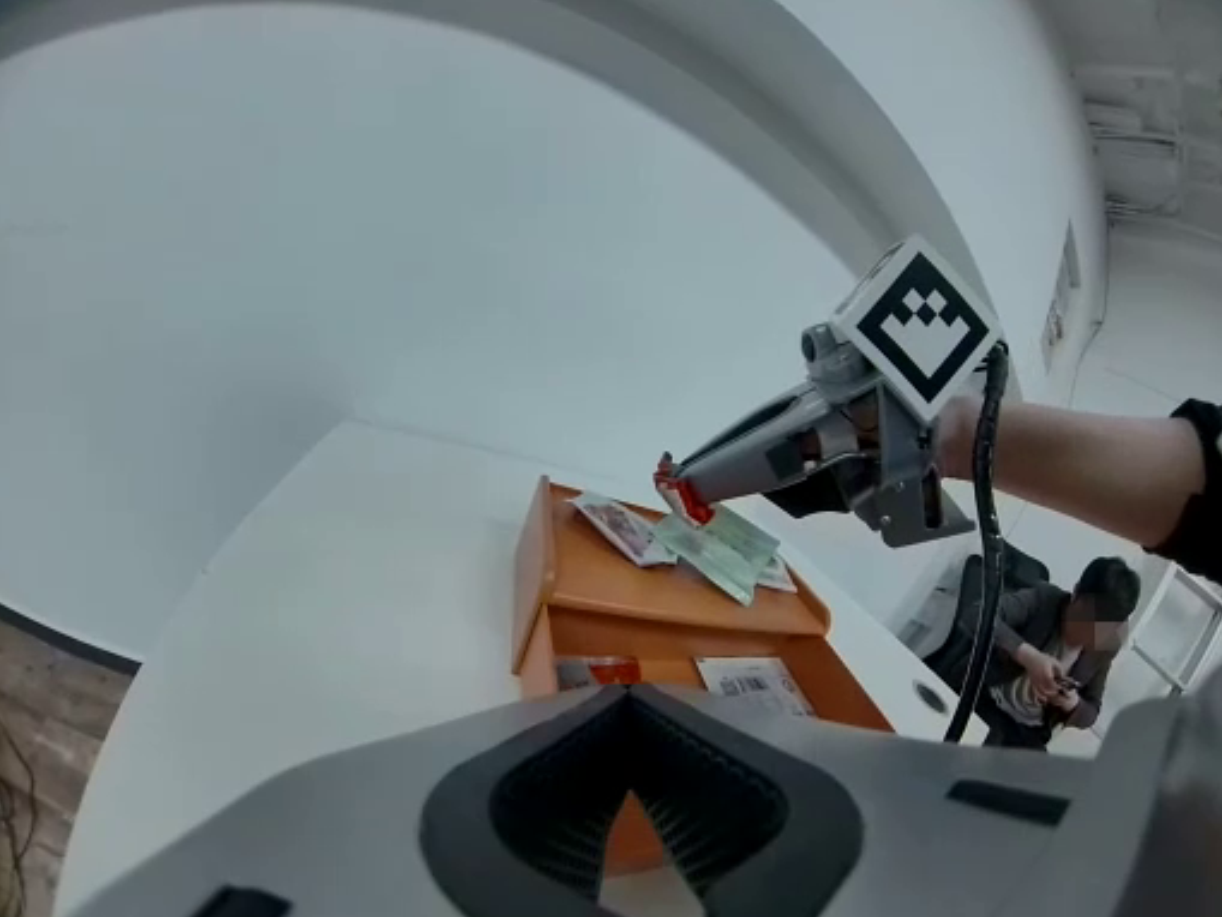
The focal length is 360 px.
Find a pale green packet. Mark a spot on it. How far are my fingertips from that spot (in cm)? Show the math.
Where the fingertips would meet: at (649, 677), depth ~ 11.0 cm
Pale green packet: at (690, 543), depth ~ 27.0 cm
Ahead = object depth - fingertip depth = 27.0 - 11.0 = 16.0 cm
Right of the fingertips ~ 4.1 cm
Down from the fingertips ~ -2.9 cm
Distance = sqrt(ahead**2 + right**2 + down**2) = sqrt(16.0**2 + 4.1**2 + (-2.9)**2) = 16.8 cm
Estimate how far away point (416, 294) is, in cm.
39.1
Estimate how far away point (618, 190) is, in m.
0.410
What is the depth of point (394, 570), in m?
0.249
